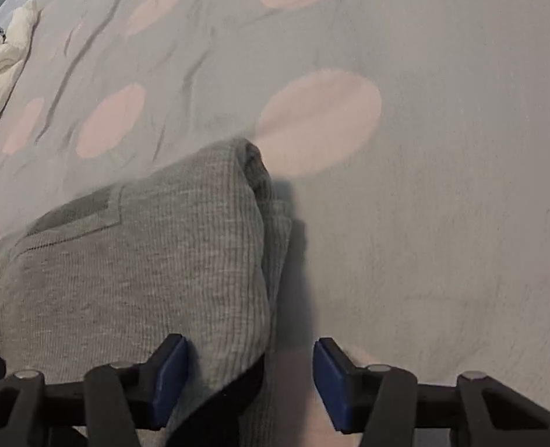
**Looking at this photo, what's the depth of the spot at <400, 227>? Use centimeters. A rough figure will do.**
18 cm.

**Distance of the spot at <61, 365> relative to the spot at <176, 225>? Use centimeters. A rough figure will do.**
9 cm.

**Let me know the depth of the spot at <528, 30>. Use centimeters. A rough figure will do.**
19 cm.

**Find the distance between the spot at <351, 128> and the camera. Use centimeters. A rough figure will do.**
21 cm.

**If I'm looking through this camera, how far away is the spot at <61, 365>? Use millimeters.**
171 mm.

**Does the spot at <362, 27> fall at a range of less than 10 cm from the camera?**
No.

